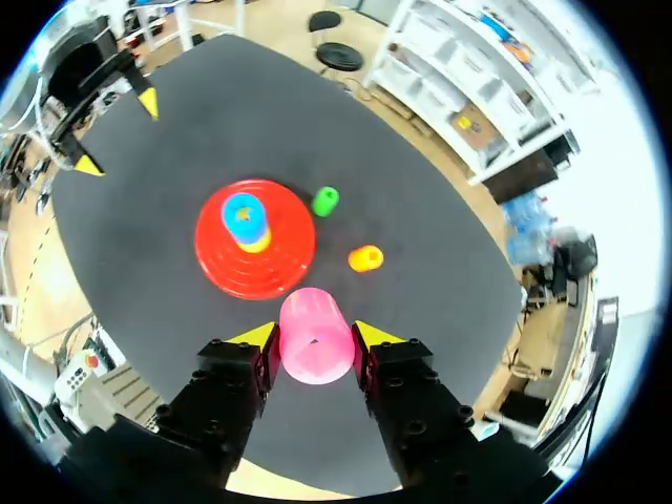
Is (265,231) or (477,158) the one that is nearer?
(265,231)

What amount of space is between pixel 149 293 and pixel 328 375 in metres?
0.324

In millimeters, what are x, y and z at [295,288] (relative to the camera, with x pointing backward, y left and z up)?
(-311, 39, -61)

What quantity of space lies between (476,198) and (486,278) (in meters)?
1.303

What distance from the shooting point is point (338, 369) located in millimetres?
84

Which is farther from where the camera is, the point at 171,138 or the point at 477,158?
the point at 477,158

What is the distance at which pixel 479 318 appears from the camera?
364mm

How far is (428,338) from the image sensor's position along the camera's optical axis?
1.102ft

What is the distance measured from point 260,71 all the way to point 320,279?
457 millimetres

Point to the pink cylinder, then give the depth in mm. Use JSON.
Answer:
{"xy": [314, 336], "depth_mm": 82}

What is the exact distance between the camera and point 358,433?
279mm

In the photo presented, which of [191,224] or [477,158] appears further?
[477,158]

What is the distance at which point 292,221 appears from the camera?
0.303 metres

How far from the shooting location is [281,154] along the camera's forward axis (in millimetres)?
341

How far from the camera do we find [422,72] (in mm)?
1036

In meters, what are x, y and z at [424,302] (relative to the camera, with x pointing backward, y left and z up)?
(-0.346, -0.175, -0.100)

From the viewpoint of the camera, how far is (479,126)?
108.6 cm

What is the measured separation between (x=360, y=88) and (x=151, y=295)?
1763mm
